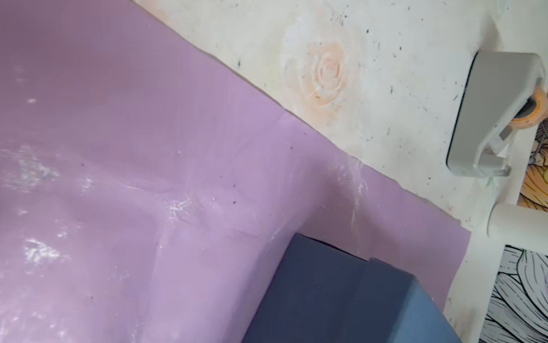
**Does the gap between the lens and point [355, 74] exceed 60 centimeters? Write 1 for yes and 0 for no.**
0

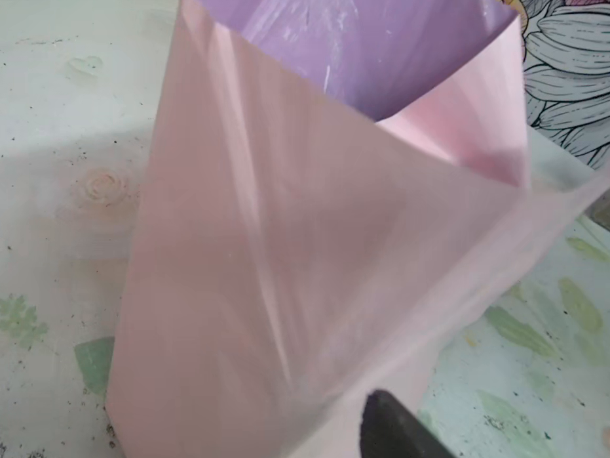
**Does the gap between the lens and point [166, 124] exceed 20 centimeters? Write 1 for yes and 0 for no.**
0

